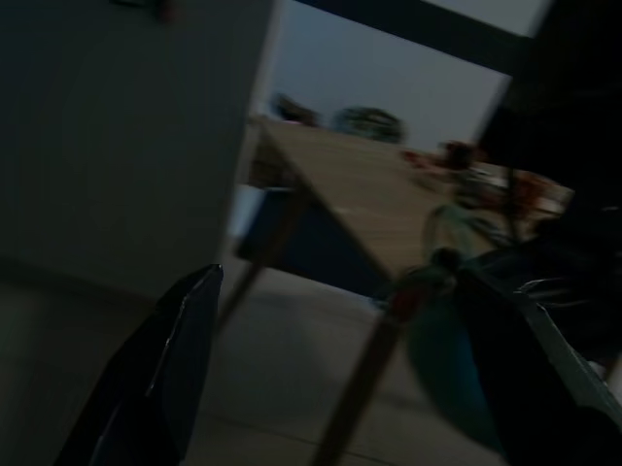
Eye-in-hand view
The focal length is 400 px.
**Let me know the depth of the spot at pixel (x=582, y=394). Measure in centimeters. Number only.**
6.4

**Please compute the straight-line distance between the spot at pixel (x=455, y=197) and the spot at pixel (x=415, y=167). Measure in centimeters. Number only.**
14.3

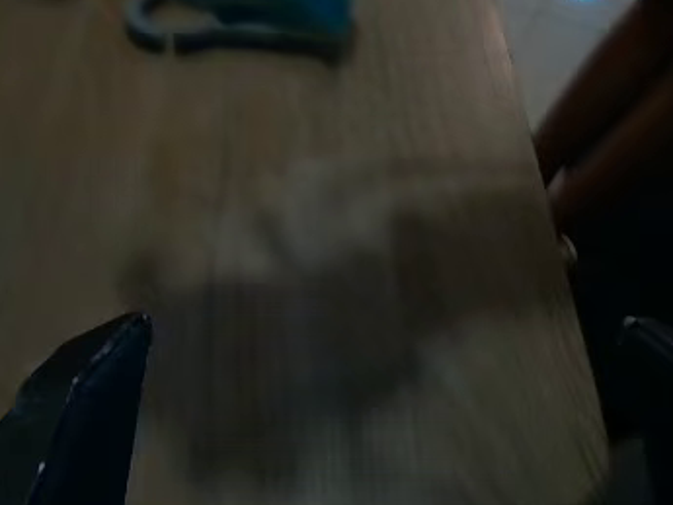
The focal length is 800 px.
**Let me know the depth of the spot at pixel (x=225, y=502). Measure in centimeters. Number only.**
28.3

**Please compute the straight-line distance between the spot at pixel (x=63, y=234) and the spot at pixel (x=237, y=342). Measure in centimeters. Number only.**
10.7

